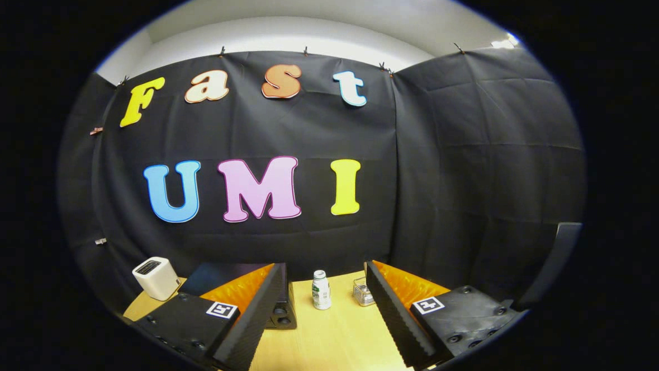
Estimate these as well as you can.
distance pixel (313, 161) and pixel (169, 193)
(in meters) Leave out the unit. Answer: 0.781
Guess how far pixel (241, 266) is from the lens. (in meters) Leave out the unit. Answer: 0.518
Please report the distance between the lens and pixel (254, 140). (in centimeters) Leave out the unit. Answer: 78.0
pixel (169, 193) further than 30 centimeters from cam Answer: yes
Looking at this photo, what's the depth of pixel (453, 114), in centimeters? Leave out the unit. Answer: 70.0
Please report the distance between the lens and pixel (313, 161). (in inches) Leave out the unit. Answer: 34.6
